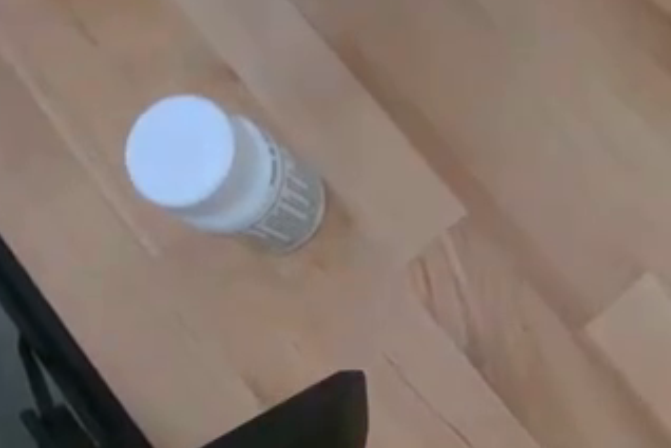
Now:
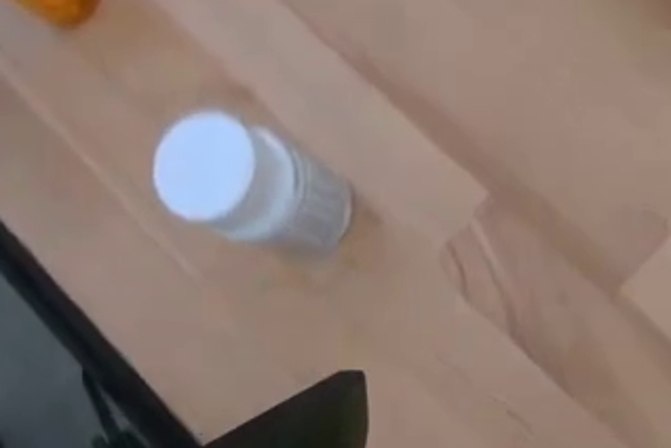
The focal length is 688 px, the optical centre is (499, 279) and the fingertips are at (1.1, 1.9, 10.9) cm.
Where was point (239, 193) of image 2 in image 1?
[213, 182]
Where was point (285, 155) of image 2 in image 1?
[265, 149]
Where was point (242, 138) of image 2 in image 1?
[223, 126]
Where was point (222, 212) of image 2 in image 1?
[193, 199]
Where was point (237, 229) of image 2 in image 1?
[206, 217]
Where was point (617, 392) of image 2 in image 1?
[568, 425]
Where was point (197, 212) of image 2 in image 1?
[166, 197]
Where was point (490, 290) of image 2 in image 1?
[455, 309]
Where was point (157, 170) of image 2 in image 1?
[129, 146]
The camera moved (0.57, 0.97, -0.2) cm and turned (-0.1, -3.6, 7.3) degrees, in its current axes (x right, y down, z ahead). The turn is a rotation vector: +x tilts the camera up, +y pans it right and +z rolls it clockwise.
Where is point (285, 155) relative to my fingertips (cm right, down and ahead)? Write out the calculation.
In image 1: (265, 149)
Lens distortion: small
Without the rotation = (265, 149) rotated by (0.1, 3.6, -7.3) degrees = (298, 178)
Parallax in y = 178 - 155 = 23 px
Pixels from centre = 178 - 279 = -101 px
Depth = (focal length · move down - pixels from centre · move ahead) / parallax = (688 · 0.97 - (-101) · (-0.2)) / 23 = (667.36 - 20.2) / 23 = 647.16 / 23 = 28.1 cm
Right of the camera = (x - centre x) · depth / focal length = (285 - 499) · 28.1 / 688 = -8.7 cm
Down from the camera = (y - centre y) · depth / focal length = (155 - 279) · 28.1 / 688 = -5.1 cm
Offset = (right, down, depth) - fingertips = (-8.7, -5.1, 28.1) - (1.1, 1.9, 10.9) = (-9.8, -7.0, 17.2) cm
Between the fingers? no
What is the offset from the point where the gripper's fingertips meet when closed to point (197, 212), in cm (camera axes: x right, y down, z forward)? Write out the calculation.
In image 1: (166, 197)
Lens distortion: small
Without the rotation = (166, 197) rotated by (0.1, 3.6, -7.3) degrees = (210, 237)
Parallax in y = 237 - 212 = 25 px
Pixels from centre = 237 - 279 = -42 px
Depth = (focal length · move down - pixels from centre · move ahead) / parallax = (688 · 0.97 - (-42) · (-0.2)) / 25 = (667.36 - 8.4) / 25 = 658.96 / 25 = 26.4 cm
Right of the camera = (x - centre x) · depth / focal length = (197 - 499) · 26.4 / 688 = -11.6 cm
Down from the camera = (y - centre y) · depth / focal length = (212 - 279) · 26.4 / 688 = -2.6 cm
Offset = (right, down, depth) - fingertips = (-11.6, -2.6, 26.4) - (1.1, 1.9, 10.9) = (-12.7, -4.5, 15.5) cm
Between the fingers? no
